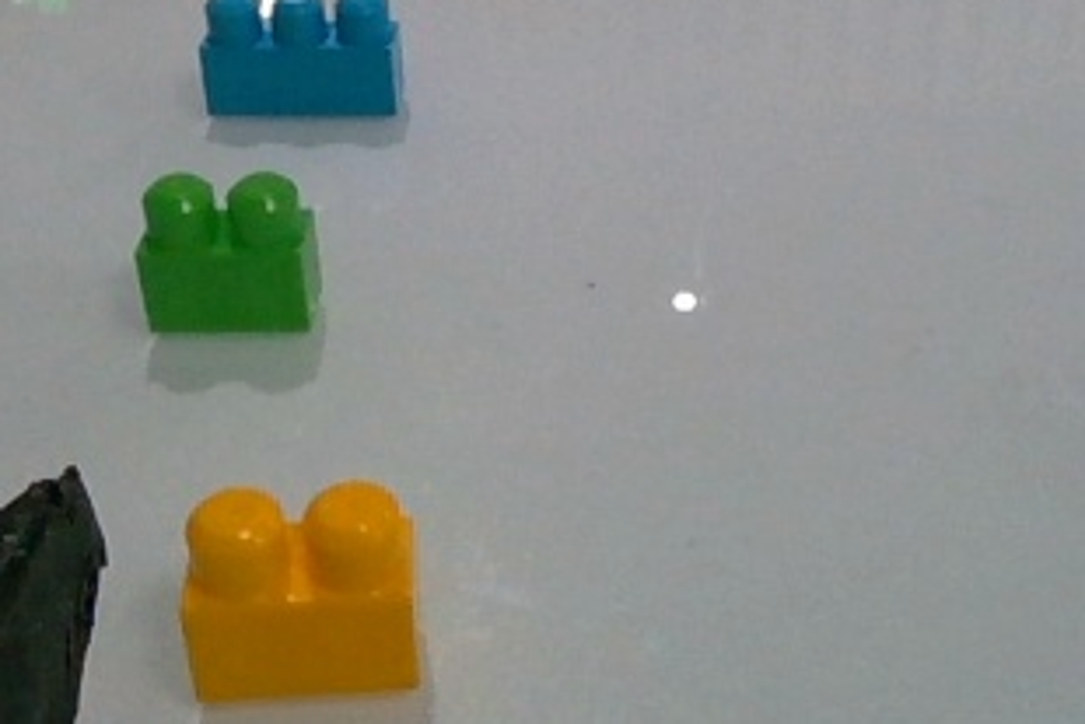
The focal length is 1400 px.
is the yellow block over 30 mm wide Yes.
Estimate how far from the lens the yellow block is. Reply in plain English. The yellow block sits about 374 mm away.
